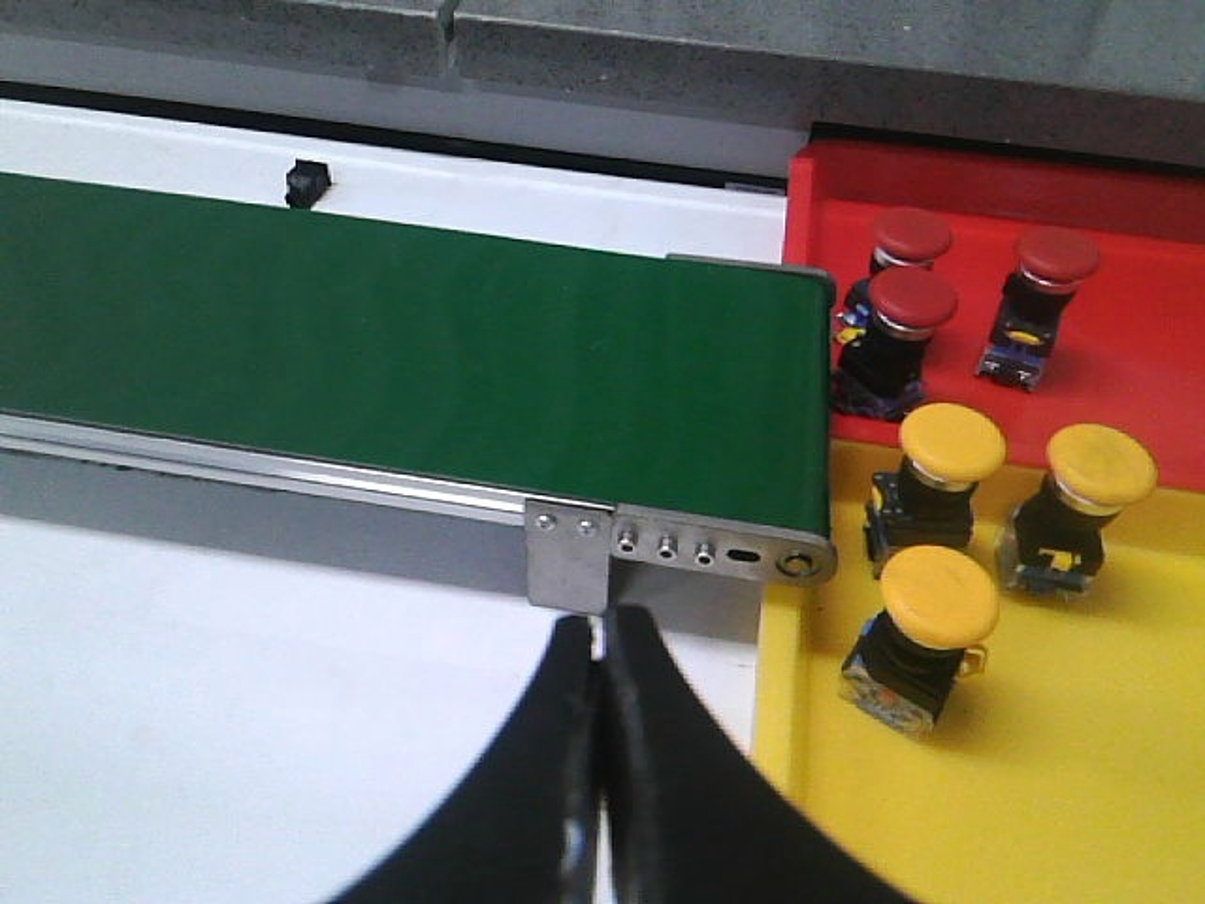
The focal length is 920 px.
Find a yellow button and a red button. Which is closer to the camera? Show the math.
Yellow button: pixel (938, 597), depth ~ 30.4 cm
Red button: pixel (910, 296), depth ~ 40.5 cm
Compare the depths: 30.4 < 40.5
Answer: yellow button
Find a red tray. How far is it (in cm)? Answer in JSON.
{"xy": [1126, 366], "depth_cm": 48.9}
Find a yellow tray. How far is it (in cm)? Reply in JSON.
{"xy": [1051, 786], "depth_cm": 33.6}
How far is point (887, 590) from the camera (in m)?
0.31
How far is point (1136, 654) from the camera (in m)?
0.37
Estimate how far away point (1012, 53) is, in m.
0.53
